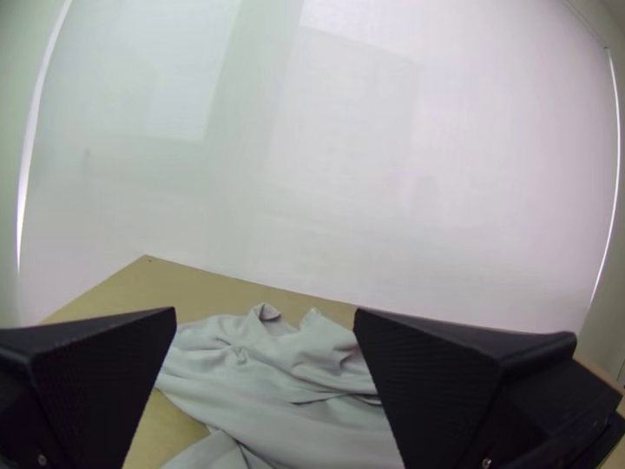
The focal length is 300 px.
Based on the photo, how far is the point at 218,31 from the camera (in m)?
0.477

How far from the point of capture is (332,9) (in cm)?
49.4

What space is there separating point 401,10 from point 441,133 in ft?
0.960

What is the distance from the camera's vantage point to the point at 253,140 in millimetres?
526

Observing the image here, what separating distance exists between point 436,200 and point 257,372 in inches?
19.25

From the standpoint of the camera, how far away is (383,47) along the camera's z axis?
0.521 m

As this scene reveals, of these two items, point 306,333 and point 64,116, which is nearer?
point 306,333

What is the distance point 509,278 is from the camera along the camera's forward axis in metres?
0.646

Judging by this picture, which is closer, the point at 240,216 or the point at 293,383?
the point at 293,383

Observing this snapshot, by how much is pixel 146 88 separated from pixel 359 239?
0.523 meters

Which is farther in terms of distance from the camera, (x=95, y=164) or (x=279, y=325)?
(x=95, y=164)

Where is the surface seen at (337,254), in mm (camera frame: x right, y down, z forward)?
(48, 39, 581)

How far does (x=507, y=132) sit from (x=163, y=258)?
2.716 ft

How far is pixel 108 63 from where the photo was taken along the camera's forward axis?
0.454 meters

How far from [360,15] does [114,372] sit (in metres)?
0.685

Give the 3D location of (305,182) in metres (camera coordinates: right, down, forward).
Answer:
(-0.013, -0.095, 0.551)

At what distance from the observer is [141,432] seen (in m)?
0.167

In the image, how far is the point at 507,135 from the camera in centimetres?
58.5

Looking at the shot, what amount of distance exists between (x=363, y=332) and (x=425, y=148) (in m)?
0.552

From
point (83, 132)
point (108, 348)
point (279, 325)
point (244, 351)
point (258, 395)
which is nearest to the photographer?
point (108, 348)

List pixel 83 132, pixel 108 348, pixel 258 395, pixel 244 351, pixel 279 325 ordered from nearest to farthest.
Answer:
pixel 108 348
pixel 258 395
pixel 244 351
pixel 279 325
pixel 83 132

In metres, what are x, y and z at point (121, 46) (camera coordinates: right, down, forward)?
(-0.387, -0.413, 0.451)

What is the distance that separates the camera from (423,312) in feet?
2.046
